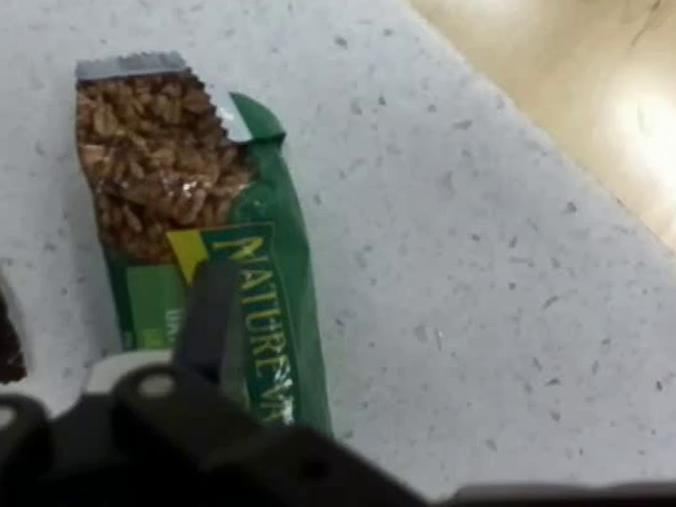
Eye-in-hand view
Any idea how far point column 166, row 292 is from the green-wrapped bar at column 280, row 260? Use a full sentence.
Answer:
The real-world distance between point column 166, row 292 and the green-wrapped bar at column 280, row 260 is approximately 2.6 centimeters.
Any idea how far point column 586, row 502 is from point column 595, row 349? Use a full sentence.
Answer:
The real-world distance between point column 586, row 502 and point column 595, row 349 is approximately 12.8 centimeters.
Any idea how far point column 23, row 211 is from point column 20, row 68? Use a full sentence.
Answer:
The real-world distance between point column 23, row 211 and point column 20, row 68 is approximately 3.5 centimeters.
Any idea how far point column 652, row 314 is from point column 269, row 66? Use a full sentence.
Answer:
The real-world distance between point column 652, row 314 and point column 269, row 66 is approximately 10.7 centimeters.
